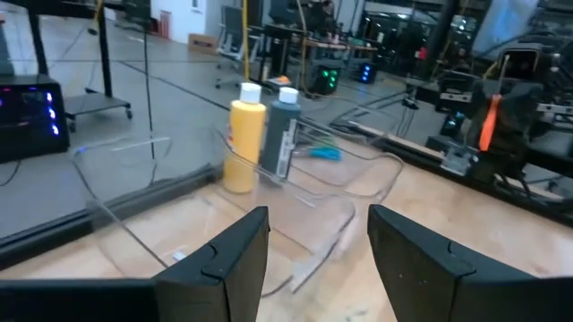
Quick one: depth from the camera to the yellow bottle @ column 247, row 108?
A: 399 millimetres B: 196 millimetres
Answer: A
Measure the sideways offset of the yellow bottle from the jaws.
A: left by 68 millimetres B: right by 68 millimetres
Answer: A
